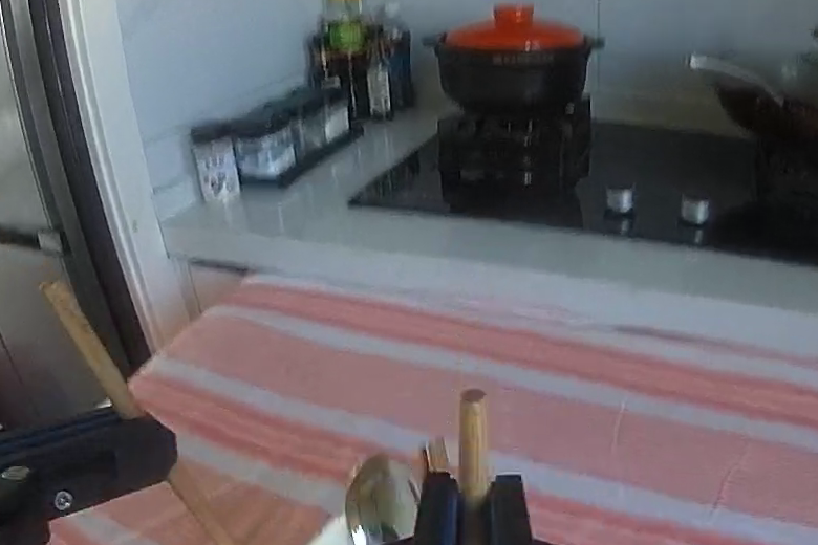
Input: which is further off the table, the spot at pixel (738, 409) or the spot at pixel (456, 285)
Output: The spot at pixel (456, 285)
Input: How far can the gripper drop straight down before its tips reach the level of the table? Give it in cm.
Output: 26.7 cm
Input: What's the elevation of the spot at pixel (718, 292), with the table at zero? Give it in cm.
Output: 5.0 cm
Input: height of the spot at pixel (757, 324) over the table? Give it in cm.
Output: 3.0 cm
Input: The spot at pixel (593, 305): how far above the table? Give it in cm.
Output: 2.4 cm
